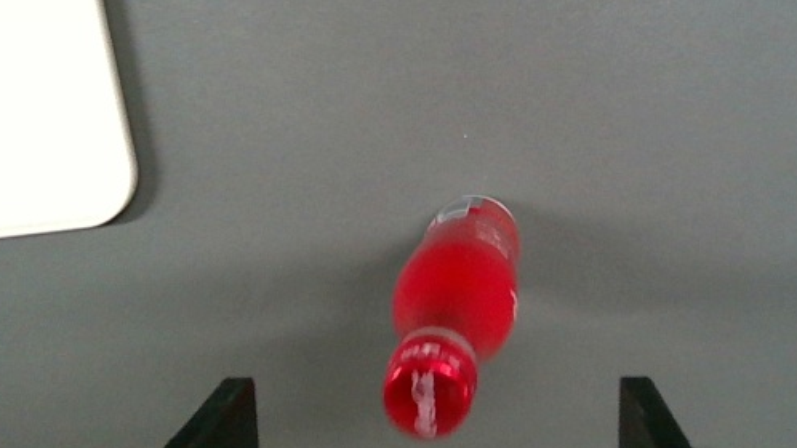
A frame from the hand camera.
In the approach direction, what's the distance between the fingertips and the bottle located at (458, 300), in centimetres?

Roughly 6.7 cm ahead of the tips.

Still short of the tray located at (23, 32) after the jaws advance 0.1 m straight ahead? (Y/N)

Y

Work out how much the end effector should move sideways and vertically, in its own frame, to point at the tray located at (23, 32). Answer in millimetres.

You'd move 244 mm left and 110 mm up.

